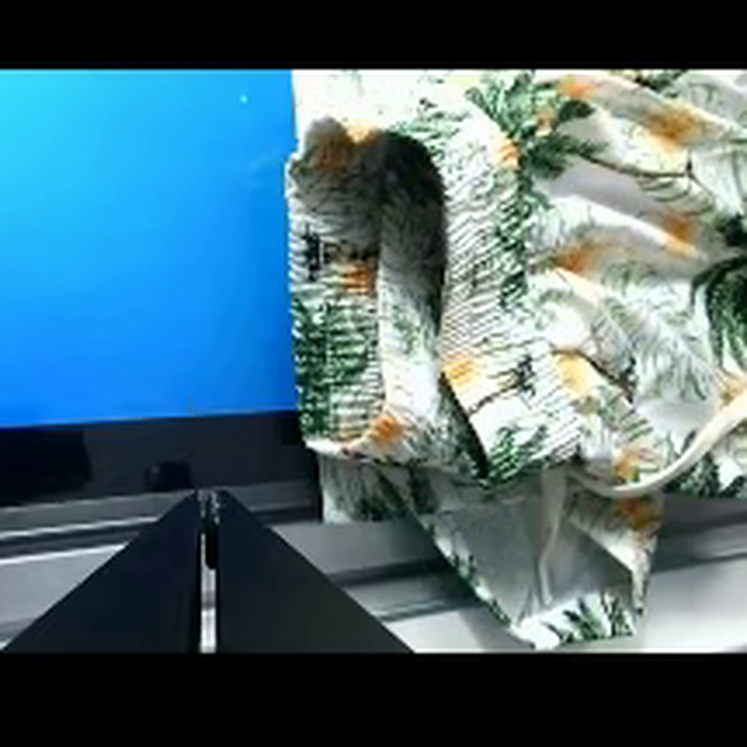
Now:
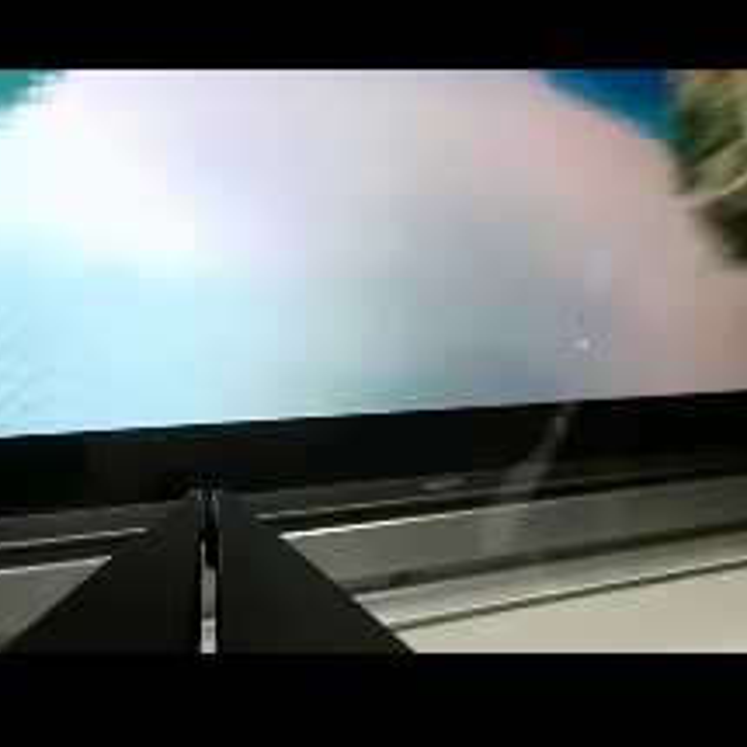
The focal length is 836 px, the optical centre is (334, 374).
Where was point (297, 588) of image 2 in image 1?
on the gripper
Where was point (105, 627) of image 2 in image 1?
on the gripper
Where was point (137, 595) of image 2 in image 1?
on the gripper
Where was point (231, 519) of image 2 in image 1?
on the gripper
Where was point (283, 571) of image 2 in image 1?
on the gripper
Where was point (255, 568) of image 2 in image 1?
on the gripper
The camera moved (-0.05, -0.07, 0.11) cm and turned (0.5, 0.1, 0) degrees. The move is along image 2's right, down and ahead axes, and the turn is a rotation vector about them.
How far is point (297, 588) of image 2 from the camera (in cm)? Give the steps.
Match in image 1: it moves with the camera, so can't triangulate
Estimated depth ≈ 11.7 cm
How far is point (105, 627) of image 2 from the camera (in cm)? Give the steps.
Match in image 1: it moves with the camera, so can't triangulate
Estimated depth ≈ 10.4 cm
